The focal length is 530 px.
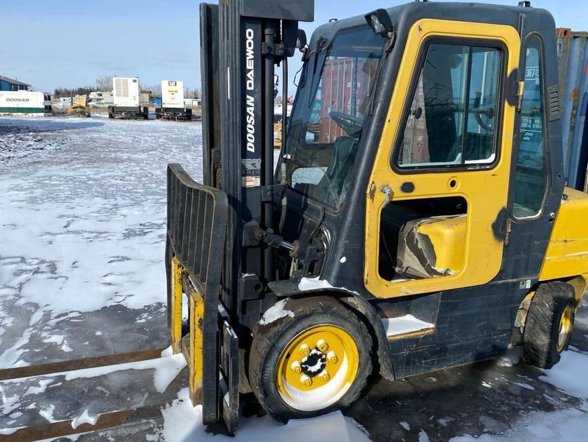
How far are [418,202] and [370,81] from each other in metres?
1.29

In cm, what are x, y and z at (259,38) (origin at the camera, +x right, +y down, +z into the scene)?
(-21, -111, 320)

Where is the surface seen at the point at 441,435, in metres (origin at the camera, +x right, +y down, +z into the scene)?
(0.97, 1.41, 3.47)

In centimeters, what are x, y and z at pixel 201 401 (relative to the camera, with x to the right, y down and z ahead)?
(-60, 117, 346)

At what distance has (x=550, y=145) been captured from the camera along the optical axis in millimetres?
3708

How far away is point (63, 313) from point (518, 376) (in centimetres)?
427

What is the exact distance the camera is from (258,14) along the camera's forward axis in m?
3.08

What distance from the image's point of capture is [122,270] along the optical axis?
21.5ft

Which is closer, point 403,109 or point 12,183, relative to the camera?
point 403,109

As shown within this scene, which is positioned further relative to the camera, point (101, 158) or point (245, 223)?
point (101, 158)

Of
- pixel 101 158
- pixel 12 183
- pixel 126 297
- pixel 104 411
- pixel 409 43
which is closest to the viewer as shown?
pixel 409 43

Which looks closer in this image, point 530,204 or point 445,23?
point 445,23

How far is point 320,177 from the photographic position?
12.1 ft

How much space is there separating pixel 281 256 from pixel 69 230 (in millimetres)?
5734

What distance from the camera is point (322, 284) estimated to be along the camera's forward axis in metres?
3.31

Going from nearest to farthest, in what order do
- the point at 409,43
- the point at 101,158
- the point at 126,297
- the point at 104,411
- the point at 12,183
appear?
the point at 409,43, the point at 104,411, the point at 126,297, the point at 12,183, the point at 101,158

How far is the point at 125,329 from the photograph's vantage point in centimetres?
499

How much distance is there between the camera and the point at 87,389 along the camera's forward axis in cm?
393

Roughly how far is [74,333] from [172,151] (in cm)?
1710

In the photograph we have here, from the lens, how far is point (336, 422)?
11.4 ft

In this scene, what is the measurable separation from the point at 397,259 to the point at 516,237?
2.83 ft

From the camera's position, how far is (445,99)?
130 inches

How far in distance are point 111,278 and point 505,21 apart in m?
4.98
